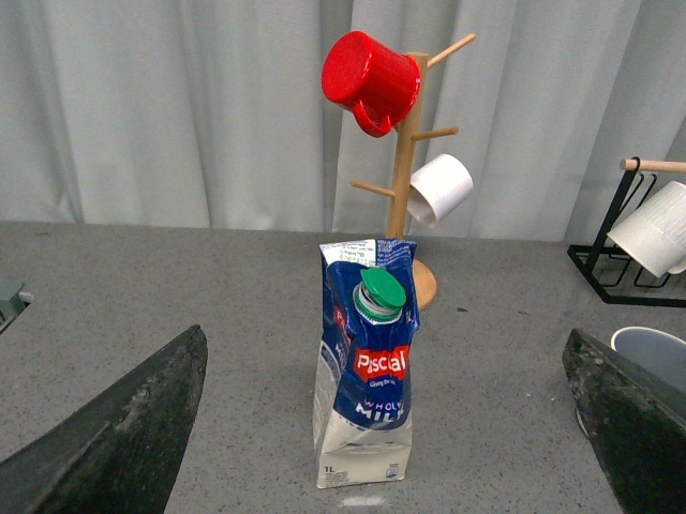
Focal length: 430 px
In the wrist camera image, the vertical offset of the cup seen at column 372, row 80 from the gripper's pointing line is eighteen millimetres up.
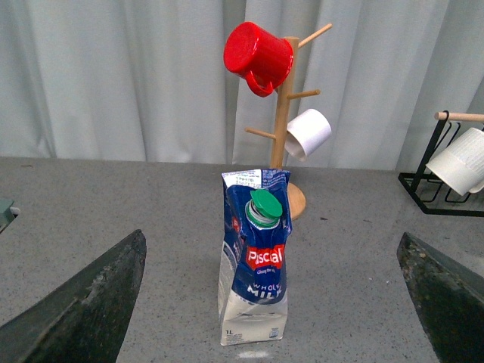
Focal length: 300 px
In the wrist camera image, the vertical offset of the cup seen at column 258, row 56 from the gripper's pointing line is nineteen millimetres up.
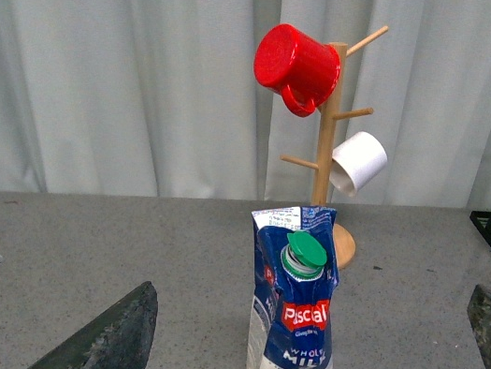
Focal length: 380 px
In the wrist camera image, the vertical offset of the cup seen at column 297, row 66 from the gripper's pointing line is nineteen millimetres up.
